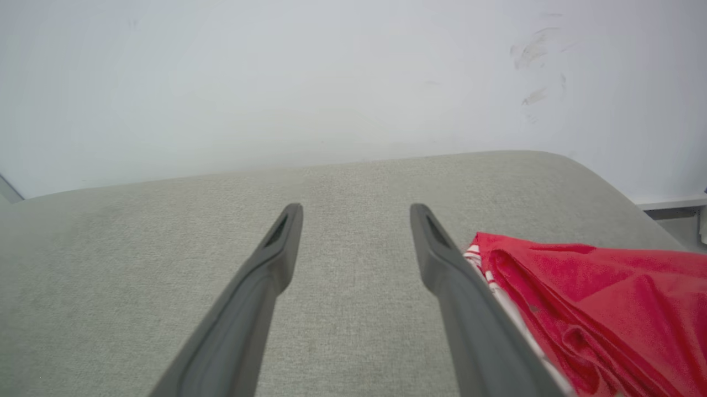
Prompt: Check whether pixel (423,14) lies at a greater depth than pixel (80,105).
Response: no

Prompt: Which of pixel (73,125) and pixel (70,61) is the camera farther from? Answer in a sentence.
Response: Pixel (73,125) is further away.

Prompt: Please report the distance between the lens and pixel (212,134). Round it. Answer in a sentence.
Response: The camera is 24 inches from pixel (212,134).

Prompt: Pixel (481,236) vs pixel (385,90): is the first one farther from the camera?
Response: no

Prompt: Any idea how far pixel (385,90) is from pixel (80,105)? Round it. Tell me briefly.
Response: Just about 27 inches.

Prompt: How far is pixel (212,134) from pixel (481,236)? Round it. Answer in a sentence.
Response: The distance is about 23 inches.

